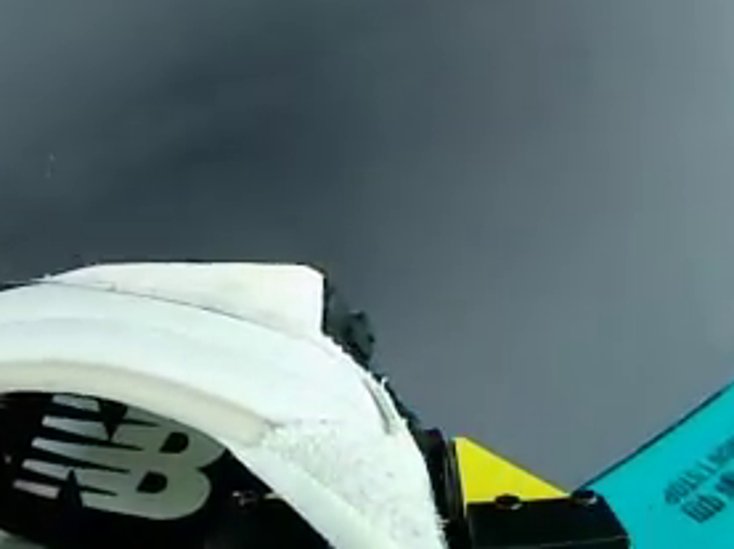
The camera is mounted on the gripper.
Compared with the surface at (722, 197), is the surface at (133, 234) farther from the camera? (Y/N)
N
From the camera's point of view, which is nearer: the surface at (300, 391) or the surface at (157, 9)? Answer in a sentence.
Pretty sure it's the surface at (300, 391).
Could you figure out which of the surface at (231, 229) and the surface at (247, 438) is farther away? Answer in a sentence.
The surface at (231, 229) is deeper.
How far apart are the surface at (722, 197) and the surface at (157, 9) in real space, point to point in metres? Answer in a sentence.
My estimate is 0.379 m.
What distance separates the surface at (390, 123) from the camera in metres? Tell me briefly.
0.290 m from the camera.
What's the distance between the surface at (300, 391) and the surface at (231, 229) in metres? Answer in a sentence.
That's roughly 0.216 m.
